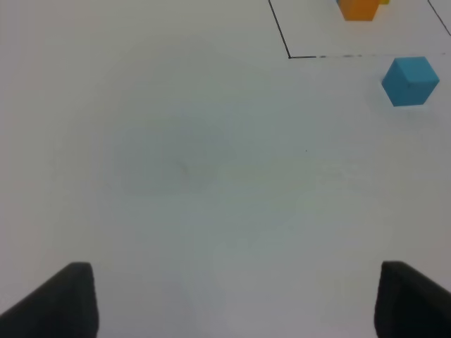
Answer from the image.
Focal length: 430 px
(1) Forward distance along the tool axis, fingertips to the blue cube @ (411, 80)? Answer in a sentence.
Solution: The remaining forward travel before the fingers are even with the blue cube @ (411, 80) is 36 centimetres.
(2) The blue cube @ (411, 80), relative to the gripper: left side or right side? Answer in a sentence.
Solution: To bring the tool in line with the blue cube @ (411, 80), nudge it right.
